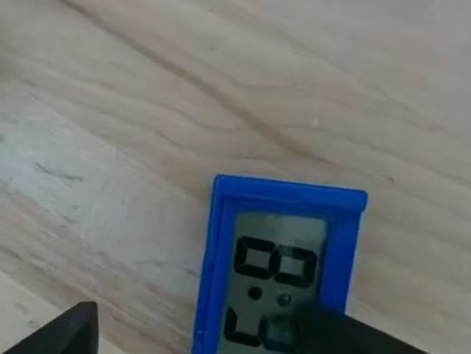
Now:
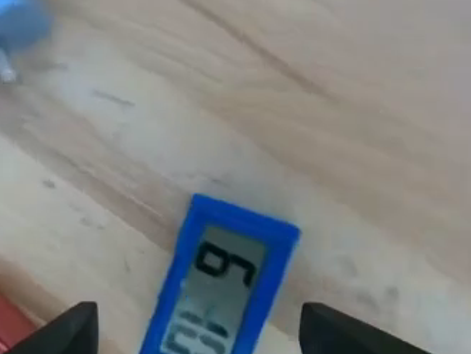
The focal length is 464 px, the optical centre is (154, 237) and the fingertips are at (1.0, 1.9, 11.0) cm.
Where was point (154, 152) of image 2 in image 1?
[115, 237]
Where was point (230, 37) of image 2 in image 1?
[202, 96]
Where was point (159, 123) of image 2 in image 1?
[117, 202]
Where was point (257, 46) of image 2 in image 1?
[236, 107]
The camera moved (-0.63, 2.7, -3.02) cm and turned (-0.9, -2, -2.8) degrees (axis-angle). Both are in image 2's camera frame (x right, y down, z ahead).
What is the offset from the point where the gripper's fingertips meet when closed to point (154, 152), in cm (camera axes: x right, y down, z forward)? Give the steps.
Match in image 1: (115, 237)
Lens distortion: small
With the camera's turn undone = (115, 237) rotated by (0.9, 2, 2.8) degrees = (131, 228)
Shift in y = 228 - 152 = 76 px
Pixels from centre = 228 - 237 = -9 px
Depth = (focal length · move down - pixels from centre · move ahead) / shift = (464 · 2.7 - (-9) · (-3.02)) / 76 = (1252.8 - 27.18) / 76 = 1225.62 / 76 = 16.1 cm
Right of the camera = (x - centre x) · depth / focal length = (154 - 154) · 16.1 / 464 = 0.0 cm
Down from the camera = (y - centre y) · depth / focal length = (152 - 237) · 16.1 / 464 = -2.9 cm
From the fingertips = (right, down, depth) - fingertips = (0.0, -2.9, 16.1) - (1.0, 1.9, 11.0) = (-1.0, -4.8, 5.1) cm
If I closed now, would that point be between the fingertips? no
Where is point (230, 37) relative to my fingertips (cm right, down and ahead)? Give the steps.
Match in image 1: (202, 96)
Lens distortion: small
With the camera's turn undone = (202, 96) rotated by (0.9, 2, 2.8) degrees = (226, 90)
Shift in y = 90 - 37 = 53 px
Pixels from centre = 90 - 237 = -147 px
Depth = (focal length · move down - pixels from centre · move ahead) / shift = (464 · 2.7 - (-147) · (-3.02)) / 53 = (1252.8 - 443.94) / 53 = 808.86 / 53 = 15.3 cm
Right of the camera = (x - centre x) · depth / focal length = (230 - 154) · 15.3 / 464 = 2.5 cm
Down from the camera = (y - centre y) · depth / focal length = (37 - 237) · 15.3 / 464 = -6.6 cm
From the fingertips = (right, down, depth) - fingertips = (2.5, -6.6, 15.3) - (1.0, 1.9, 11.0) = (1.5, -8.5, 4.3) cm
If I closed now, would that point be between the fingertips? no
